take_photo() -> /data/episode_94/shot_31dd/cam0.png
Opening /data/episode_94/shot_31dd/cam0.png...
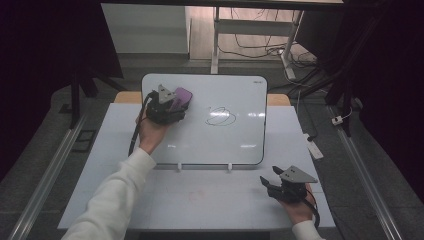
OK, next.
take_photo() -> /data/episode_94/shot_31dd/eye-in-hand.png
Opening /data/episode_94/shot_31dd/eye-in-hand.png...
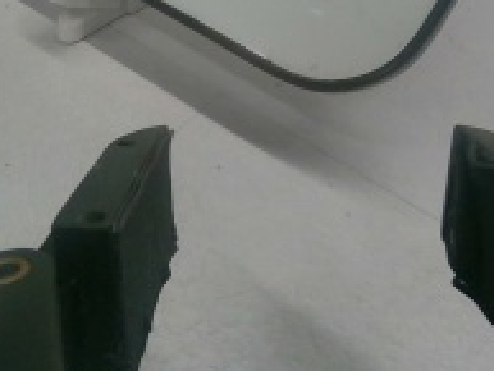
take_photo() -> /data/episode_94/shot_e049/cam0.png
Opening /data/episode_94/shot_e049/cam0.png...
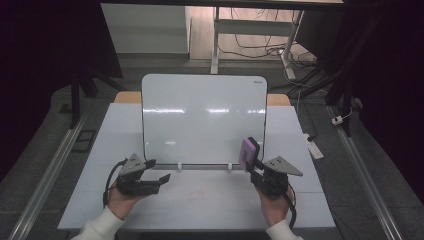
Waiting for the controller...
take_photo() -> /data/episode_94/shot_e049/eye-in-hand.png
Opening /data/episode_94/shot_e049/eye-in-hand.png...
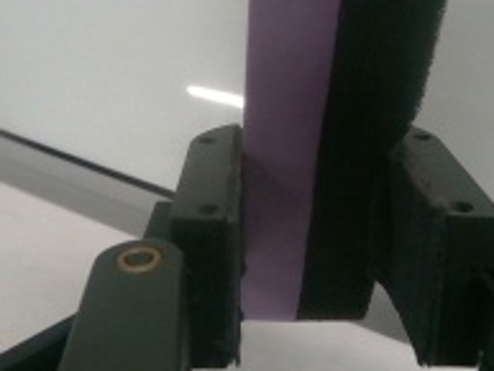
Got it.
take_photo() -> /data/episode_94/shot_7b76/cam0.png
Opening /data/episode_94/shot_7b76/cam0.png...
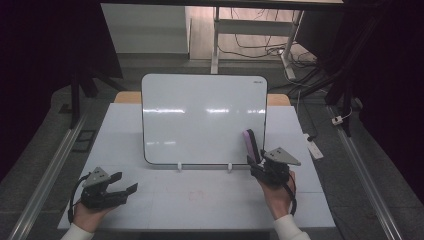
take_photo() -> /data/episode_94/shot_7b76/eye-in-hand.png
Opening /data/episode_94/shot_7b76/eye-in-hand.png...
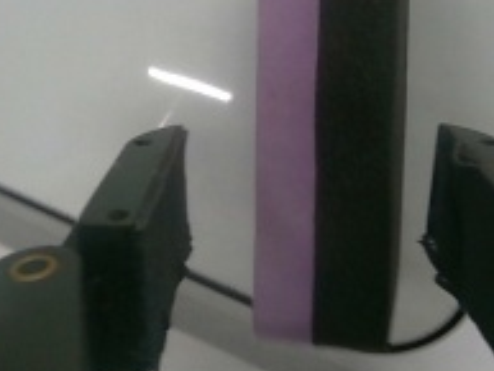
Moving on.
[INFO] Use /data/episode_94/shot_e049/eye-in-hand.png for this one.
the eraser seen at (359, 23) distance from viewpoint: 78mm
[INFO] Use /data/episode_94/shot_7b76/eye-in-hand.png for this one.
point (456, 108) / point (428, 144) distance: 12mm
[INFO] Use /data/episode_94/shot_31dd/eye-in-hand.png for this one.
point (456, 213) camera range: 94mm
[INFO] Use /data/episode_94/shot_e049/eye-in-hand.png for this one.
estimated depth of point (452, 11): 160mm
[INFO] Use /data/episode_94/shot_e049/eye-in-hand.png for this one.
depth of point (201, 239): 75mm
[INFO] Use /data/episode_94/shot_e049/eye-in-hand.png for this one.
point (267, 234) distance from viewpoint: 97mm
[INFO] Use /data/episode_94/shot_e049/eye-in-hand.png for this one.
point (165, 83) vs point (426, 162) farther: point (165, 83)
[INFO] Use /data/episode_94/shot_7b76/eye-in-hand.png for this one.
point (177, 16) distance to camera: 166mm
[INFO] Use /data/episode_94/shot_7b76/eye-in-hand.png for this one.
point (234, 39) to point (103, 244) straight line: 100mm
